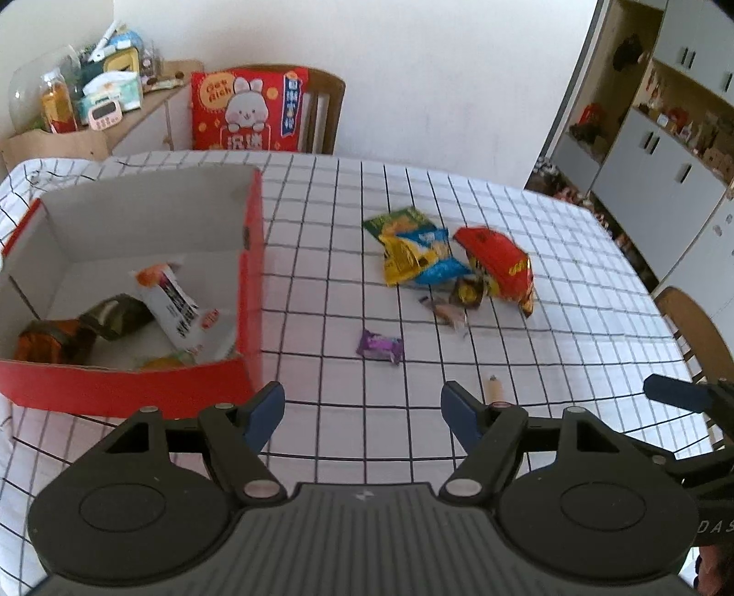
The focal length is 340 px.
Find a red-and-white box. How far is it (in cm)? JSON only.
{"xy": [72, 253], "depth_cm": 30.4}
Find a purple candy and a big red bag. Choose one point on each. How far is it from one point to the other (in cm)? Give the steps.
Purple candy: pixel (375, 346), depth ≈ 31.3 cm
Big red bag: pixel (243, 108), depth ≈ 82.3 cm
Gap in the image plane ≈ 70.0 cm
Depth gap = 82.3 - 31.3 = 51.0 cm
Straight-line distance = √(gap in the image plane² + depth gap²) = √(70.0² + 51.0²) = 86.6 cm
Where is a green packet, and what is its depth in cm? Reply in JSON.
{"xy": [403, 220], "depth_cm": 43.0}
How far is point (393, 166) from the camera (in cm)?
54.2
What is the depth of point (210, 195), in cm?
30.7
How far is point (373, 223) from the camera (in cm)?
42.4
